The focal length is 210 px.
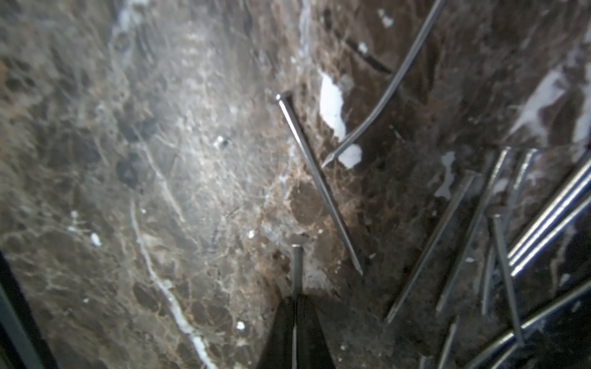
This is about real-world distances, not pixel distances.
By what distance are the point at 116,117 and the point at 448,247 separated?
0.436 ft

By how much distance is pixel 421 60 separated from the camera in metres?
0.06

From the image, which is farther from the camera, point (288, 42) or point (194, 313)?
point (194, 313)

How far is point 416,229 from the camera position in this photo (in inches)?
3.28

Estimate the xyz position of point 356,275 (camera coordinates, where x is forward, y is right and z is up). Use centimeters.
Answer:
(9.0, 2.8, -3.5)

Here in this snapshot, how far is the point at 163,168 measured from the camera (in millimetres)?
75

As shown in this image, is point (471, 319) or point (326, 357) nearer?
point (326, 357)

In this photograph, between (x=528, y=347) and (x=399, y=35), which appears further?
(x=528, y=347)

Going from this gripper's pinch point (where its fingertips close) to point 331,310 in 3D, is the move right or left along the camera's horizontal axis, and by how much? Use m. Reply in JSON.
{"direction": "right", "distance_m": 0.018}

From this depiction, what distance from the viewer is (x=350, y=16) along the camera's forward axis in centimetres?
6.1

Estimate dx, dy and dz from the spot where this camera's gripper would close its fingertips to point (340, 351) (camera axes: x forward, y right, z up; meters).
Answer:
(0.011, 0.024, -0.027)

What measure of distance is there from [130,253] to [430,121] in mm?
125

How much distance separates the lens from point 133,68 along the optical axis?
0.07 meters

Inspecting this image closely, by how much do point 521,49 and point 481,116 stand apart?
0.02 metres

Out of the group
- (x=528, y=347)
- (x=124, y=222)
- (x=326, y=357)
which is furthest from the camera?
(x=528, y=347)

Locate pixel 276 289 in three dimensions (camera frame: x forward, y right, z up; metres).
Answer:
(0.093, -0.007, -0.042)

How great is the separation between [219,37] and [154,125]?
3.5 centimetres

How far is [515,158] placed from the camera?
7.4 cm

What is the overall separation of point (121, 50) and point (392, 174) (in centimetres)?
9.6

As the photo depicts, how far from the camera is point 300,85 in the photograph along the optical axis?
0.07m

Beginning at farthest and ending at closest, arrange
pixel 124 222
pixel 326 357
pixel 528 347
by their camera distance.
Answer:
pixel 528 347
pixel 124 222
pixel 326 357

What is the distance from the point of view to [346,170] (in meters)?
0.07

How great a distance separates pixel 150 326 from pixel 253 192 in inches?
3.31

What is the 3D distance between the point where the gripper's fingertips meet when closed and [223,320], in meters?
0.04

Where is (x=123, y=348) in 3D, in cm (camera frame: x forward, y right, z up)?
(10.5, -8.6, -7.6)

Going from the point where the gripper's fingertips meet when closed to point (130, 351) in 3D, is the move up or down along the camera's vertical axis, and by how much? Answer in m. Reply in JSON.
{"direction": "down", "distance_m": 0.027}

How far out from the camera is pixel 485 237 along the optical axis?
8.4 centimetres
